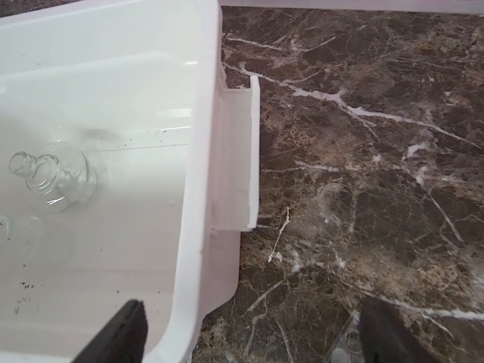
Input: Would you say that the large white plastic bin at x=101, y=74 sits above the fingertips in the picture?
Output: Yes
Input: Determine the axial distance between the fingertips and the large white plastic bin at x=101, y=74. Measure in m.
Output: Roughly 0.238 m
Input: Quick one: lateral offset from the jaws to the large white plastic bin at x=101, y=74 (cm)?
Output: Left: 14.4 cm
